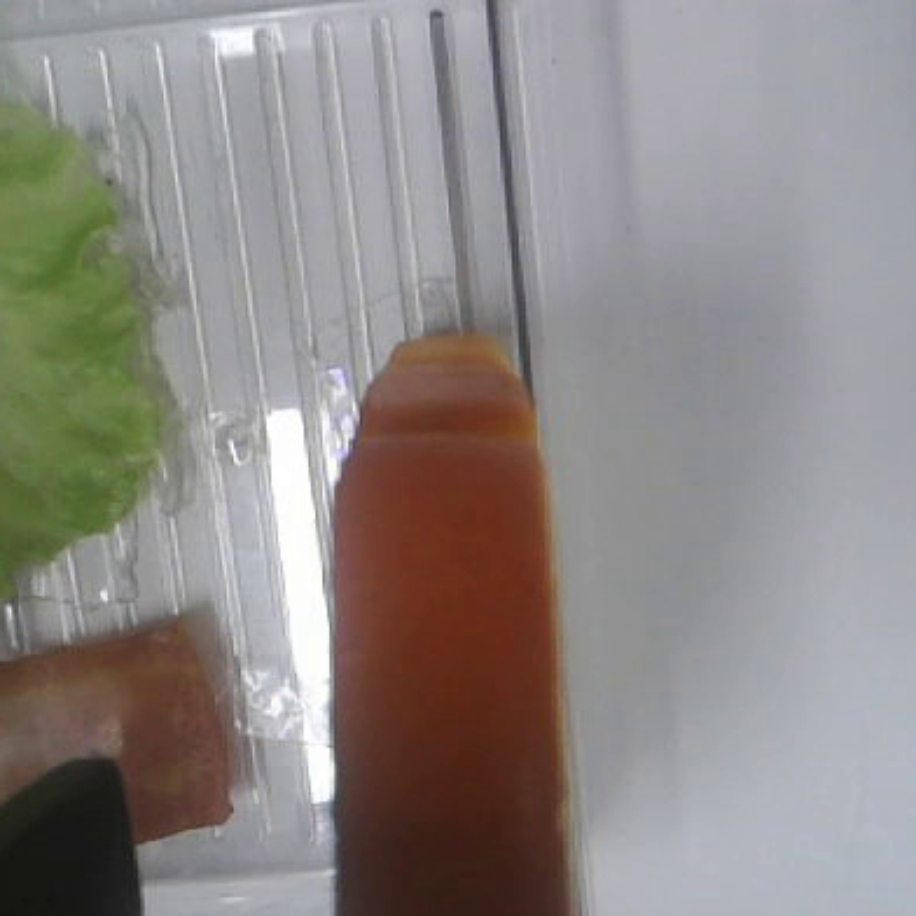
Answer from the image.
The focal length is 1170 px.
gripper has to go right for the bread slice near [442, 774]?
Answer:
No.
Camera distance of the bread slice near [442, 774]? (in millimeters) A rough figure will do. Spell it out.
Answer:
Ninety-four millimetres.
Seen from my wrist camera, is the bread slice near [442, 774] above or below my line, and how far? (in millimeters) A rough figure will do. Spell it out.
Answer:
Up: twenty millimetres.
